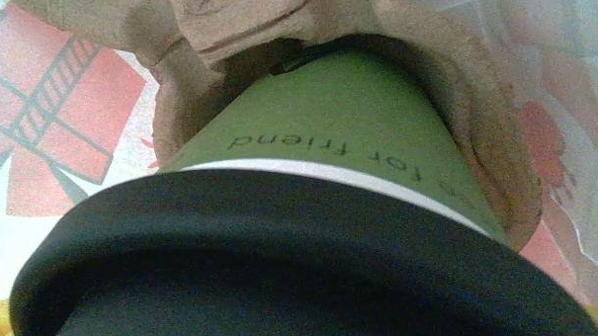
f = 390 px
Does the green cup located at (342, 120) fail to be farther from the lens than the black lid located at (292, 283)?
=> no
Would a line sliding down from the top of the photo reach the green cup located at (342, 120) before the black lid located at (292, 283)?
=> yes
Towing the green cup located at (342, 120) and the black lid located at (292, 283) away from the lens together, is the green cup located at (342, 120) the trailing one?
=> no
